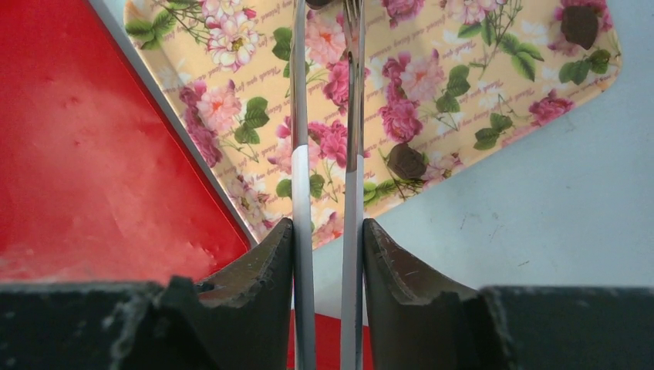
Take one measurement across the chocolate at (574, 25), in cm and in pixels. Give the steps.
Actual size ~ 2.7 cm
Opposite edges: (561, 24), (597, 29)
Size in the image = sqrt((597 - 561)**2 + (29 - 24)**2) = 36 px
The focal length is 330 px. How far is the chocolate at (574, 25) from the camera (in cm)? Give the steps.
Distance = focal length * actual size / size in the image = 330 * 2.7 / 36 = 24.8 cm
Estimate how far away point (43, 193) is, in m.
0.250
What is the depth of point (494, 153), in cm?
25.8
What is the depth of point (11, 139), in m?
0.242
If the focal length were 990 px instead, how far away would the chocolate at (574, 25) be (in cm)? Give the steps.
Distance = focal length * actual size / size in the image = 990 * 2.7 / 36 = 74.2 cm
